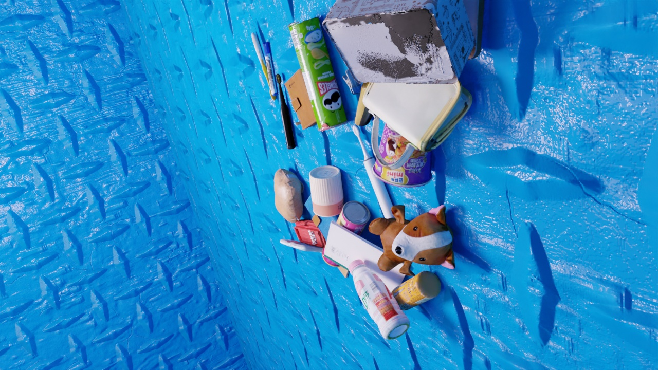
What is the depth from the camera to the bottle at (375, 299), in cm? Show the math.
Edge pixels: (353, 260), (400, 336)
Real size across the line of sight ≈ 20.2 cm
Size in pixels = sqrt((400 - 353)^2 + (336 - 260)^2) = 89 px
Focal length ≈ 470 px
Depth = focal length * real size / size in pixels = 470 * 20.2 / 89 = 106.7 cm
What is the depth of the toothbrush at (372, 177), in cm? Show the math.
Edge pixels: (355, 125), (391, 218)
Real size across the line of sight ≈ 21.7 cm
Size in pixels = sqrt((391 - 355)^2 + (218 - 125)^2) = 100 px
Depth = focal length * real size / size in pixels = 470 * 21.7 / 100 = 102.0 cm
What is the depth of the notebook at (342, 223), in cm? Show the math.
Edge pixels: (340, 212), (343, 276)
Real size across the line of sight ≈ 18.1 cm
Size in pixels = sqrt((343 - 340)^2 + (276 - 212)^2) = 64 px
Depth = focal length * real size / size in pixels = 470 * 18.1 / 64 = 132.9 cm
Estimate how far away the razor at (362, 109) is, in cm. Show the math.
Edge pixels: (370, 83), (362, 126)
Real size across the line of sight ≈ 8.6 cm
Size in pixels = sqrt((370 - 362)^2 + (126 - 83)^2) = 44 px
Depth = focal length * real size / size in pixels = 470 * 8.6 / 44 = 91.9 cm
